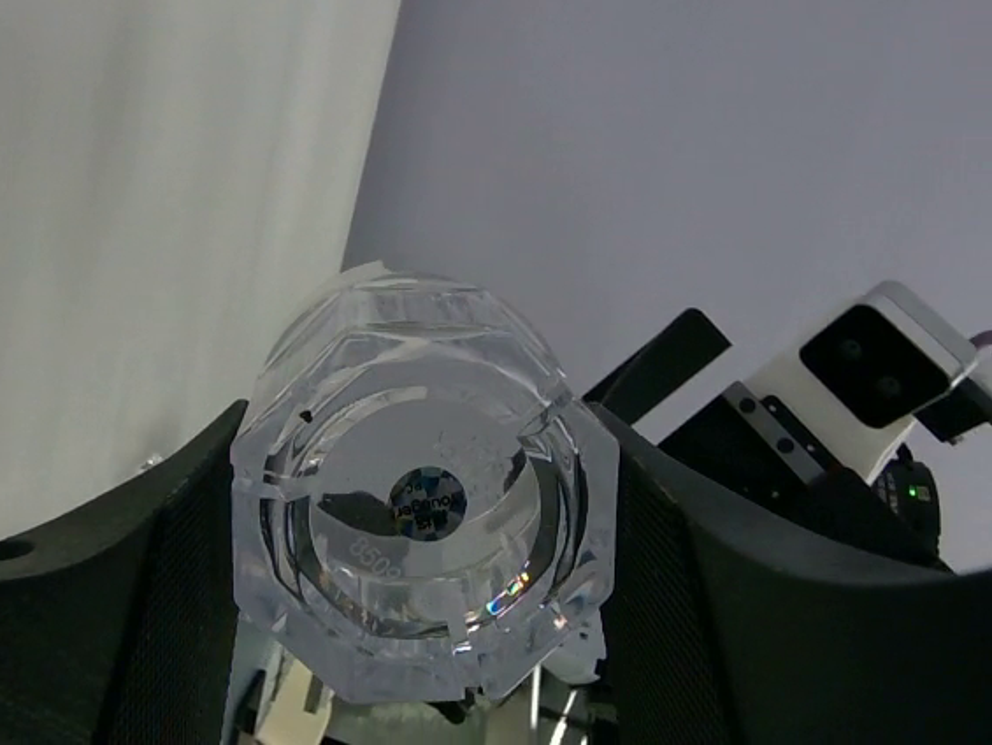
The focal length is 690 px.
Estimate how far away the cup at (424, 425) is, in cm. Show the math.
True size ≈ 7.1 cm
Edges: (424, 276), (424, 700)
Size in the image = 700 - 276 = 424 px
Distance from the camera = focal length * true size / size in the image = 690 * 7.1 / 424 = 11.6 cm
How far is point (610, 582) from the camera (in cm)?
10.7
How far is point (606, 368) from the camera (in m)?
0.821
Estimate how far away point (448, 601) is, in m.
0.112
